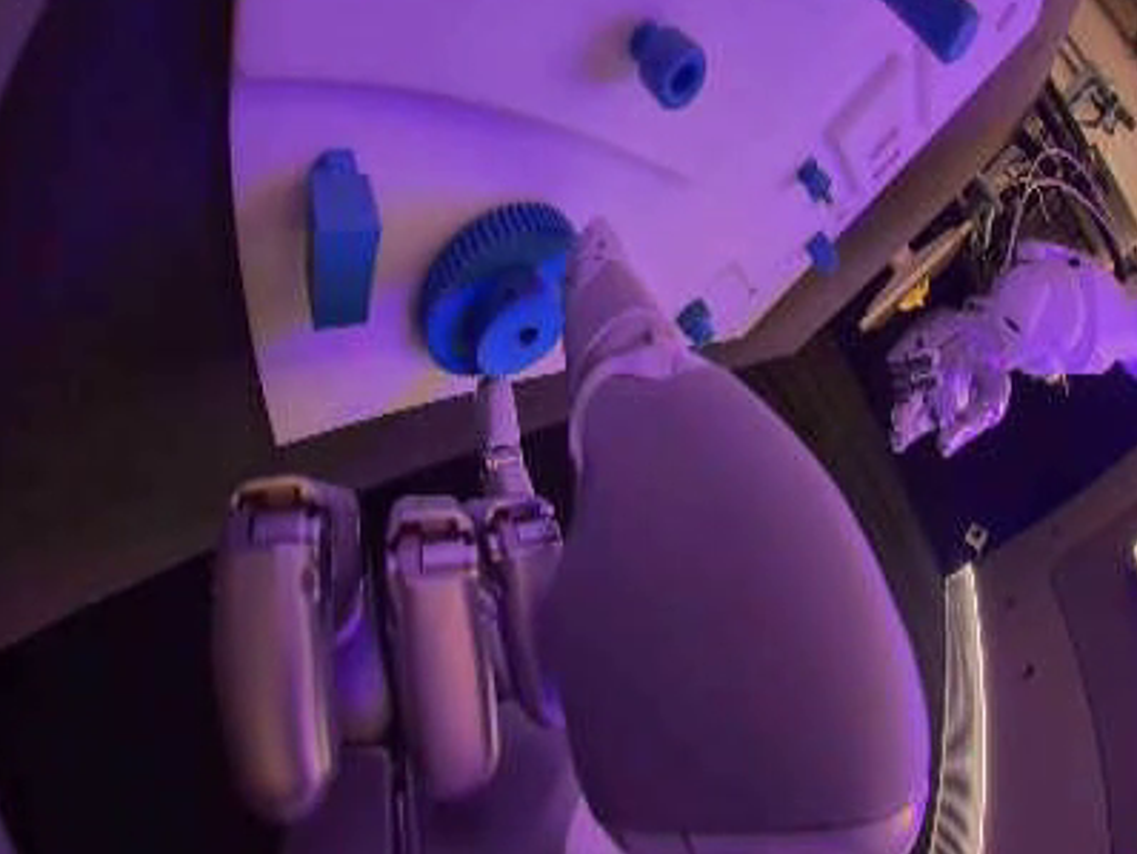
Looking through the camera, the blue block is about five centimetres away.
Measured point to point, the gear and the blue block are five centimetres apart.
Measured from the camera, the small blue peg is six centimetres away.
The estimate for the length of the blue block is three centimetres.
